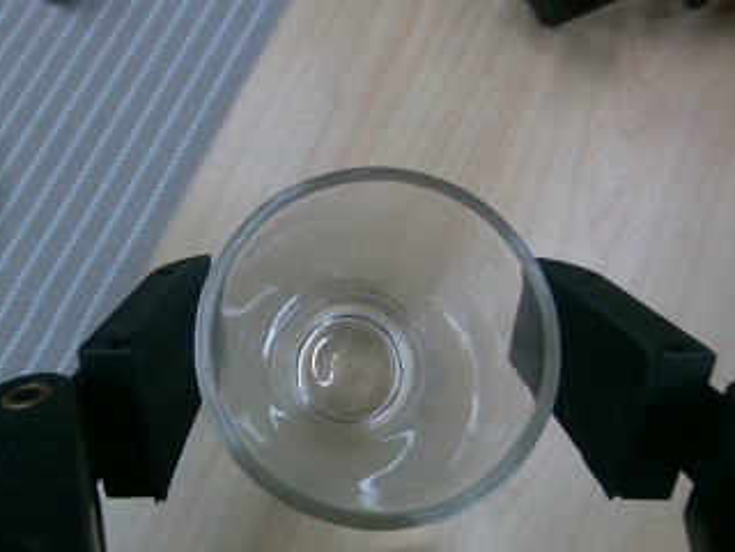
Could you check which is nearer to the camera, pixel (93, 392) or pixel (159, 139)?
A) pixel (93, 392) B) pixel (159, 139)
A)

In this image, which is closer: pixel (109, 267) or pixel (692, 65)?
A) pixel (109, 267) B) pixel (692, 65)
A)

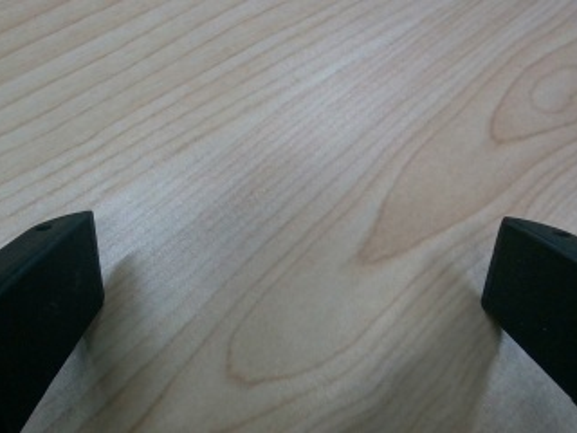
Could you check which is nearer to the camera, pixel (338, 143) or pixel (100, 325)?
A) pixel (338, 143) B) pixel (100, 325)
B)

